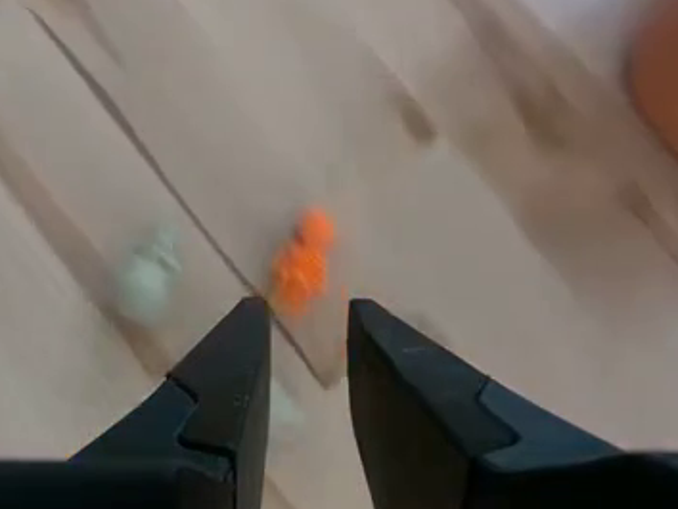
Depth estimate for the tiny orange plastic skeleton at (299, 266), please. I need it in cm. Round it. Number only. -> 21
